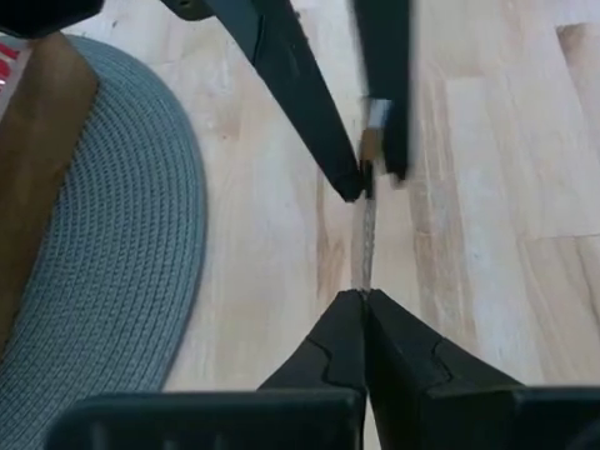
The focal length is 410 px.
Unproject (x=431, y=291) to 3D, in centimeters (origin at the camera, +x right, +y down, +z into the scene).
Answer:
(6.0, 3.0, 18.2)

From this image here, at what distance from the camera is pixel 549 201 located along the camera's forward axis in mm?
188

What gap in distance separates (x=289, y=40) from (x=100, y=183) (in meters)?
0.205

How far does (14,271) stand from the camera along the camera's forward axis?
218 millimetres

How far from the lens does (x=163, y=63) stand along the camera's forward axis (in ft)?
0.918

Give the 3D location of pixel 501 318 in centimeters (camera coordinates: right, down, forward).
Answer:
(8.8, 4.0, 17.1)

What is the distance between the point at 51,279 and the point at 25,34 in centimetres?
14.0

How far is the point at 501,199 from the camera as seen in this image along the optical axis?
0.193 meters

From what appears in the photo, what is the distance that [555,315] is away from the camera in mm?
167

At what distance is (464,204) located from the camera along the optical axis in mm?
195

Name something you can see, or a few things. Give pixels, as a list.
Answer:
- sachet (366, 238)

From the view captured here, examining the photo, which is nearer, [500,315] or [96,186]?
[500,315]

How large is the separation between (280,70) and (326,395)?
0.063 metres

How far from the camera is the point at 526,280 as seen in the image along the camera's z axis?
0.574 feet

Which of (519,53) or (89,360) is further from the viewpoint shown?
(519,53)

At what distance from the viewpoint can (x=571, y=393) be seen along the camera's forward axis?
34mm

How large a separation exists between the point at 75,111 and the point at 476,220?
24.6 cm
